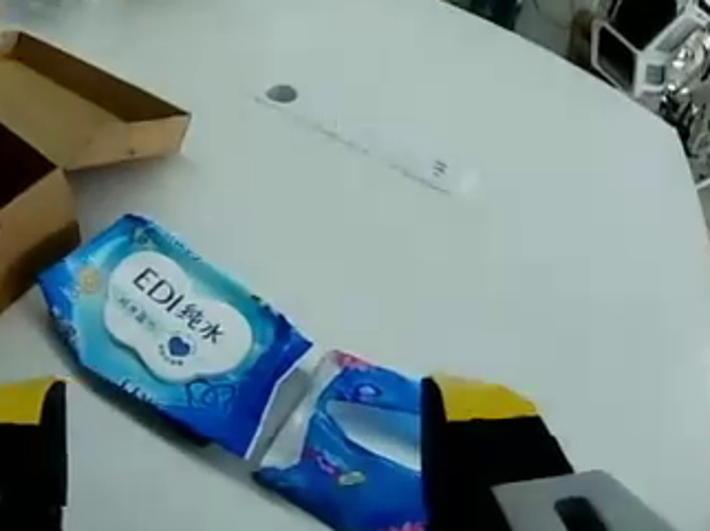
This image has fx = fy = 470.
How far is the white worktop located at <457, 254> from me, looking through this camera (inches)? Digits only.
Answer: 17.8
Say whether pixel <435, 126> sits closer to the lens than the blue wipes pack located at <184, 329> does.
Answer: no
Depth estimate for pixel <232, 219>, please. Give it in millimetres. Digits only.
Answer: 404
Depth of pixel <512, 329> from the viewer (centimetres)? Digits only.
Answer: 41.4
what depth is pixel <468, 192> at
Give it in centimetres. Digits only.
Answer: 51.1
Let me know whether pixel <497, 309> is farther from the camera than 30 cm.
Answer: yes
